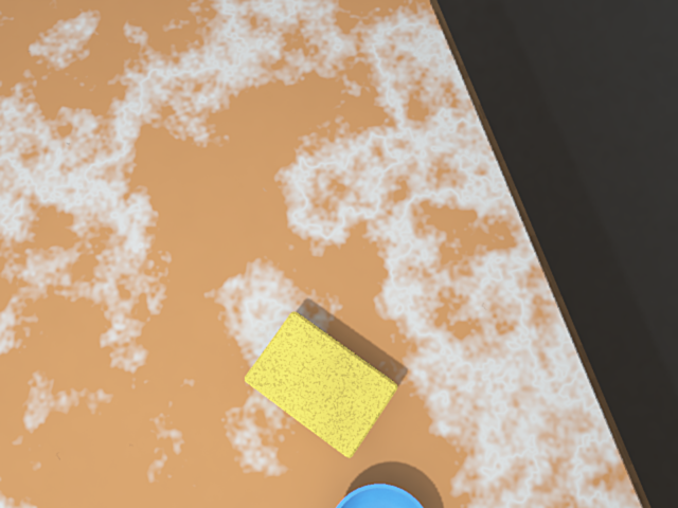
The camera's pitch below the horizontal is 81°.
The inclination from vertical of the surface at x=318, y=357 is 90°.
